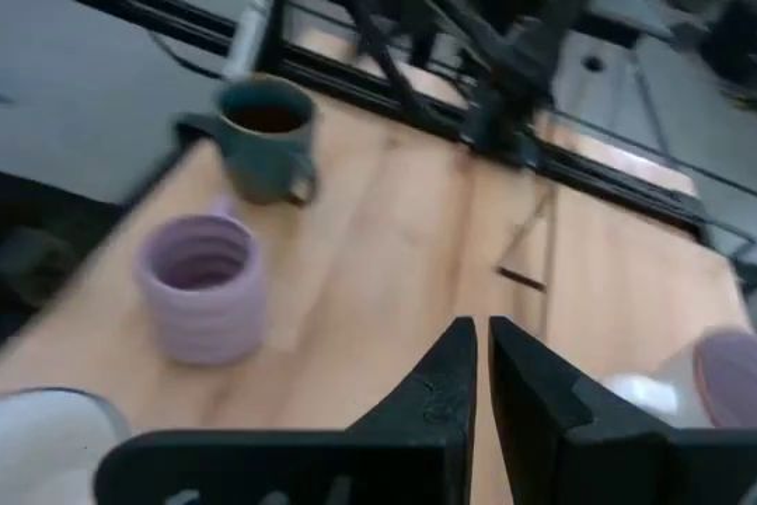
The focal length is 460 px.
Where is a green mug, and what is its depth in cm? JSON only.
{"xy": [279, 104], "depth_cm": 48.1}
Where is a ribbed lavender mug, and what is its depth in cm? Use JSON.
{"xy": [201, 275], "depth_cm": 37.6}
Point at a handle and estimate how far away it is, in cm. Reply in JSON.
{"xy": [297, 201], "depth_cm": 48.0}
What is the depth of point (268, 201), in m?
0.491
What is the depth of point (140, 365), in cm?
35.9
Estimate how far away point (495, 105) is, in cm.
67.5
